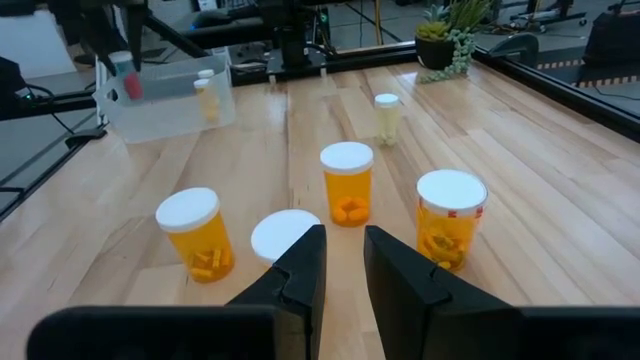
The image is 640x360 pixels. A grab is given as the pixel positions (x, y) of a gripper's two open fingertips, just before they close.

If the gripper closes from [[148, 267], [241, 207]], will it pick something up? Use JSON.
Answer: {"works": true}

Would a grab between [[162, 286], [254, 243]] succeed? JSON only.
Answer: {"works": false, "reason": "slips"}

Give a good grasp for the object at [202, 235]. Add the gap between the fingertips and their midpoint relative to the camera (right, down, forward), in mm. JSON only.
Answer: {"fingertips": [[154, 252], [238, 217]], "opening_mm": 67, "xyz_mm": [-92, 41, 253]}

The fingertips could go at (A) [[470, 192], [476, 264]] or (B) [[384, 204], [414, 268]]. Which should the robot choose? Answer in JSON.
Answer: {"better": "A", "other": "slips"}

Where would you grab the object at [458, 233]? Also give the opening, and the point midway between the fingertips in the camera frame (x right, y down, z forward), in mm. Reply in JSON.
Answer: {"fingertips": [[400, 212], [496, 229]], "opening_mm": 67, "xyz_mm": [95, 28, 238]}

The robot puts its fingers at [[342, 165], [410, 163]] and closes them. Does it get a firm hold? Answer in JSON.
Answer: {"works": false, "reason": "slips"}

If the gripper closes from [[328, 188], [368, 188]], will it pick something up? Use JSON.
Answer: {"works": false, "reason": "too_narrow"}

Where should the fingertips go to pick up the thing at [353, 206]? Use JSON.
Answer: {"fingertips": [[312, 184], [384, 180]]}

